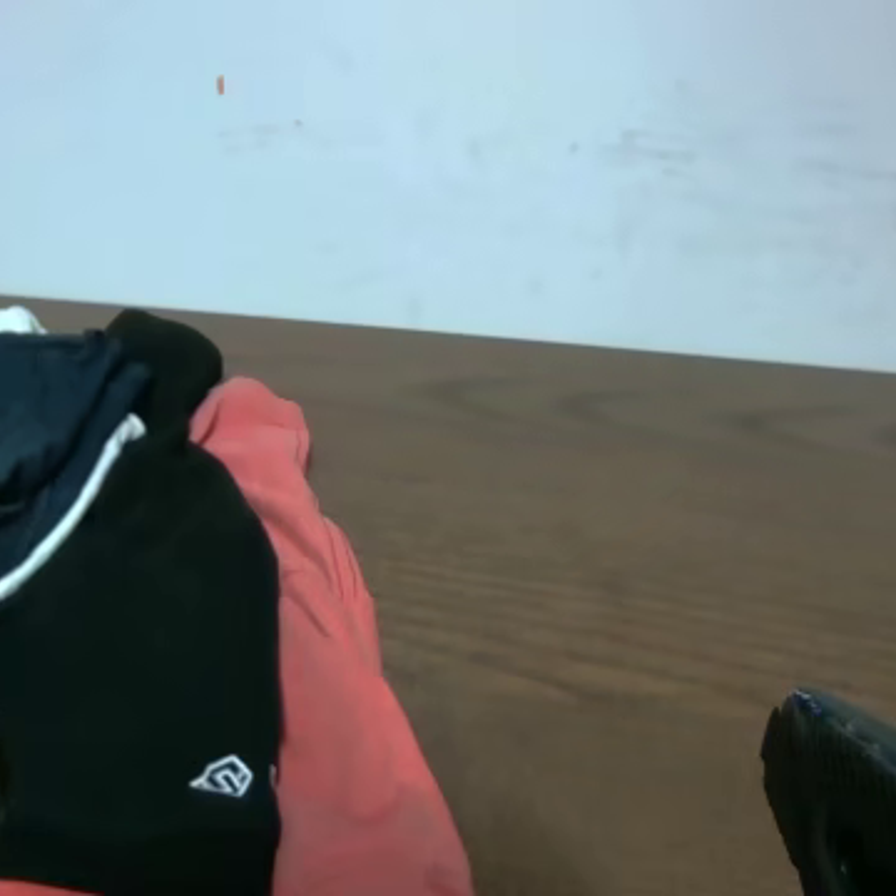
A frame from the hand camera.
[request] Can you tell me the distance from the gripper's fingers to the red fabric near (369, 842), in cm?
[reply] 16.7
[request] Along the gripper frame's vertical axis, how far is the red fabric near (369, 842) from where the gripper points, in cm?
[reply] down 13.9
